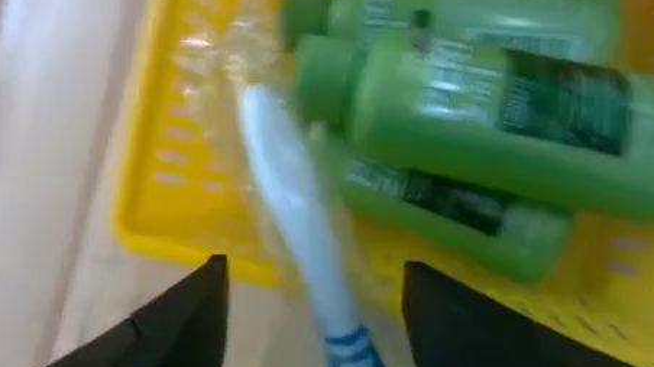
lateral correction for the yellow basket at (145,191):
left
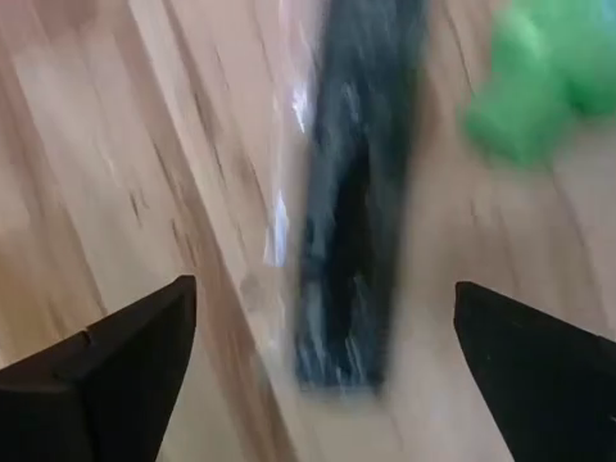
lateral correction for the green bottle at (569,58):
right
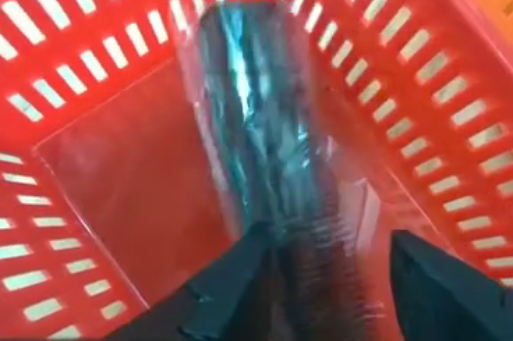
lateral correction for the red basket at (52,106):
left
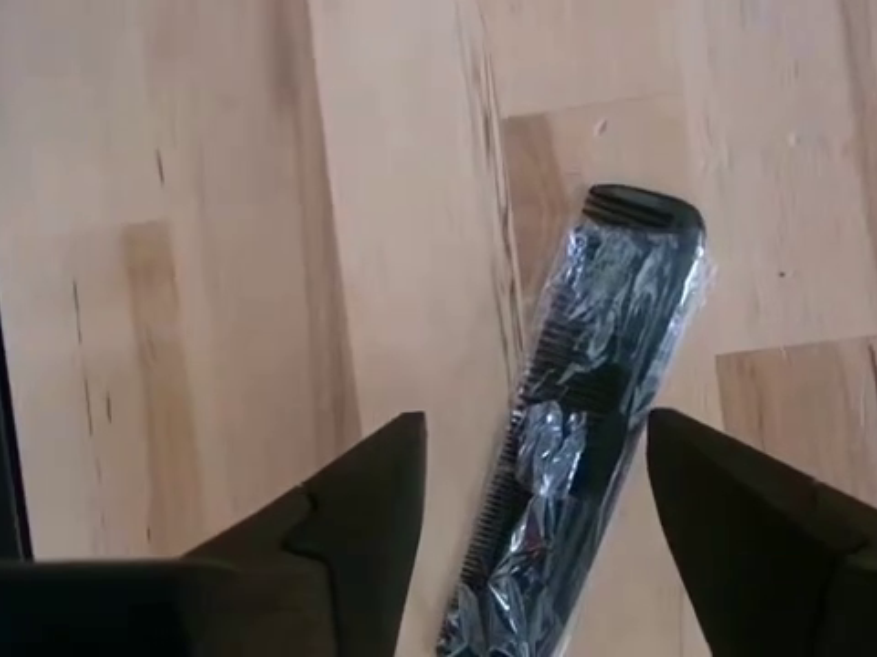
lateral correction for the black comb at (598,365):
right
